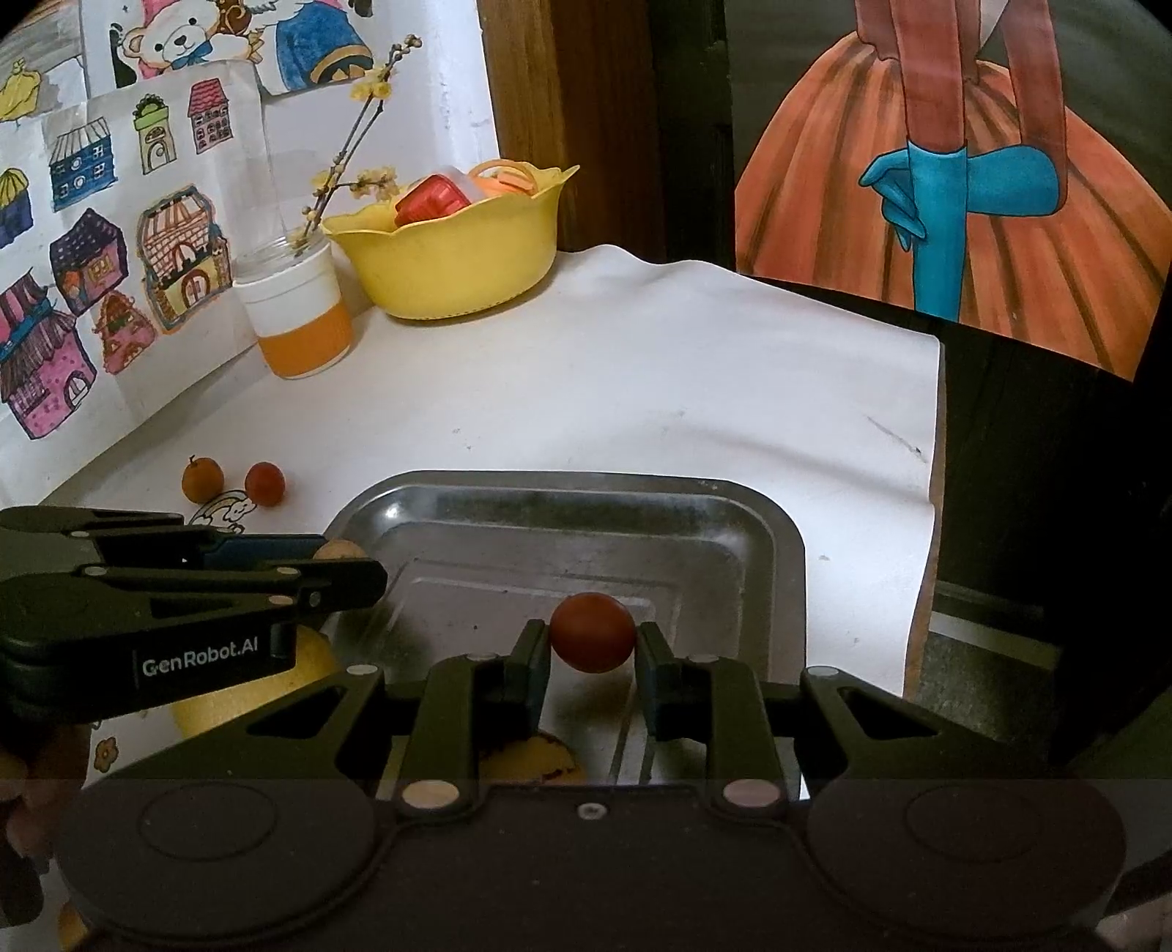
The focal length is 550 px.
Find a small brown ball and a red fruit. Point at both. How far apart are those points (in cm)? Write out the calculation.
Small brown ball: at (592, 629), depth ~ 14.2 cm
Red fruit: at (266, 480), depth ~ 26.5 cm
Gap across the image ~ 18.6 cm
Depth gap = 26.5 - 14.2 = 12.3 cm
Total distance = sqrt(gap across the image**2 + depth gap**2) = sqrt(18.6**2 + 12.3**2) = 22.3 cm
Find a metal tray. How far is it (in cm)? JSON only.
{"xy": [482, 553], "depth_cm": 22.8}
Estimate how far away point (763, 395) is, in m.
0.30
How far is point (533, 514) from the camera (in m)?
0.23
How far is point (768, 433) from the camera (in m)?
0.28
